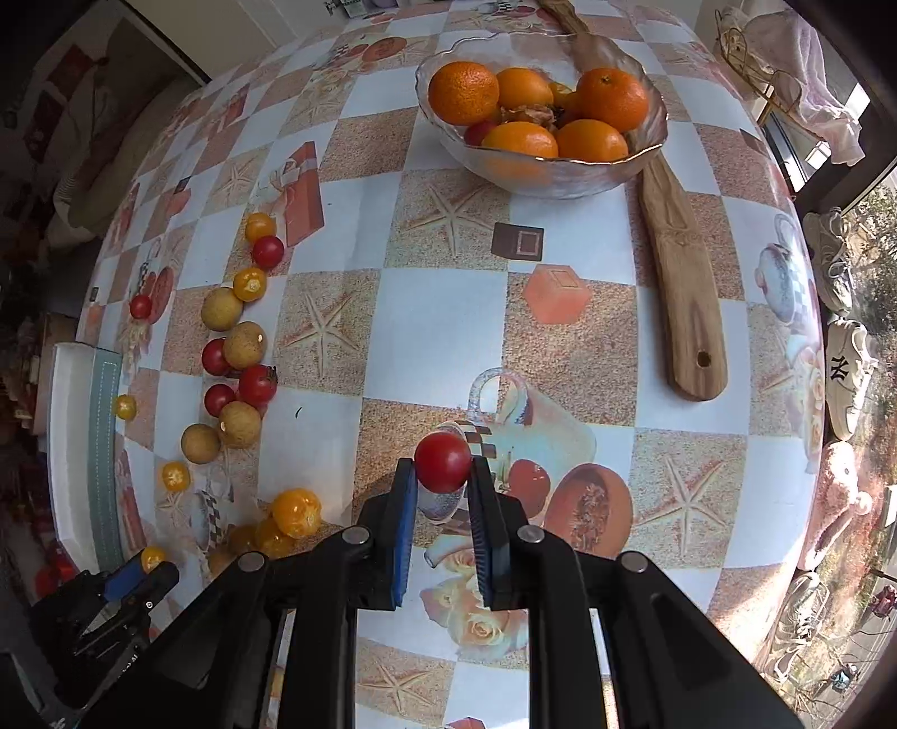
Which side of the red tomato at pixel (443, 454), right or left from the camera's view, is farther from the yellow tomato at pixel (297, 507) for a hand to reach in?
Right

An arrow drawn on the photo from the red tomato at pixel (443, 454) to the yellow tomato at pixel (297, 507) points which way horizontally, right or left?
Left

